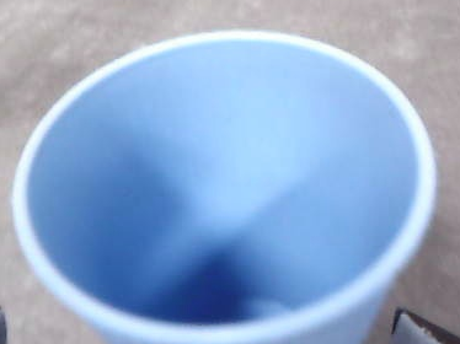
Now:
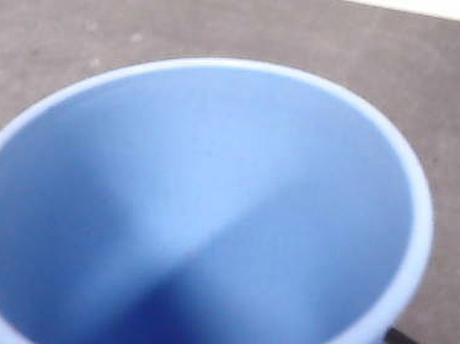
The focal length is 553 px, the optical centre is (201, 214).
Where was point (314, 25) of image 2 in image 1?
out of view
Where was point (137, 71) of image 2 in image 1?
moved
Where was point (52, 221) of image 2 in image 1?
moved
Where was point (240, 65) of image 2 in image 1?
moved
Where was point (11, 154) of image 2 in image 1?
moved
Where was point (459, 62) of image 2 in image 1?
out of view
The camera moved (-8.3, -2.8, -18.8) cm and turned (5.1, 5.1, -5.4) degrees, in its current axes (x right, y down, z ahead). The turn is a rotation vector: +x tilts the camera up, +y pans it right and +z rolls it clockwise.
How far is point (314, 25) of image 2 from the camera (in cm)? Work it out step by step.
Match in image 1: out of view, so can't triangulate
Depth ≈ 69.2 cm
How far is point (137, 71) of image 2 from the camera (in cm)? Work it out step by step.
Match in image 1: it moved, so can't triangulate
Depth ≈ 10.9 cm
